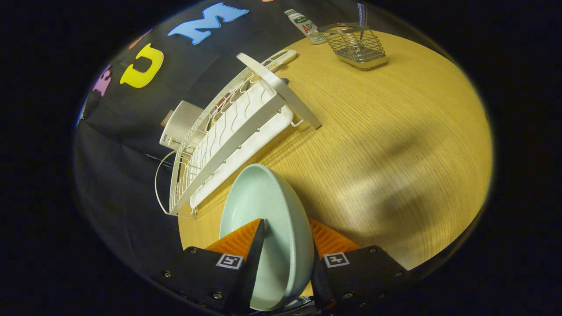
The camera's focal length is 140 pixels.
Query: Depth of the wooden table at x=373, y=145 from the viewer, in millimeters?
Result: around 138 millimeters
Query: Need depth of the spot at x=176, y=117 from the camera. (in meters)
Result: around 0.34 meters
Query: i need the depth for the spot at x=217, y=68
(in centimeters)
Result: around 49 centimeters
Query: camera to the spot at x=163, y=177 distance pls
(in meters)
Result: around 0.69 meters
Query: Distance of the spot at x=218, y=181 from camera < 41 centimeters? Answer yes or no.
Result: yes
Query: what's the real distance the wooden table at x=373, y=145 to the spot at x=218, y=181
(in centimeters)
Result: around 26 centimeters
